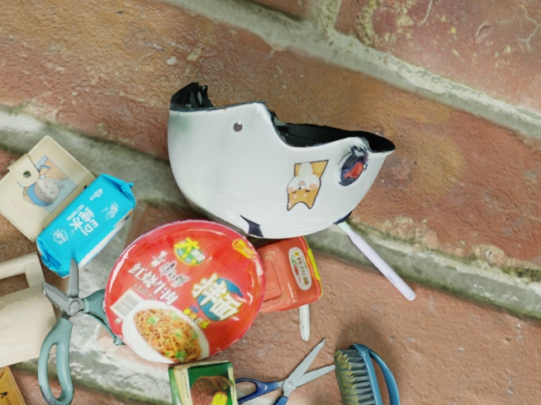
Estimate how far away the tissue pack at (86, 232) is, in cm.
91.0
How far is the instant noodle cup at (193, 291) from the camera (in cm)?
90.7
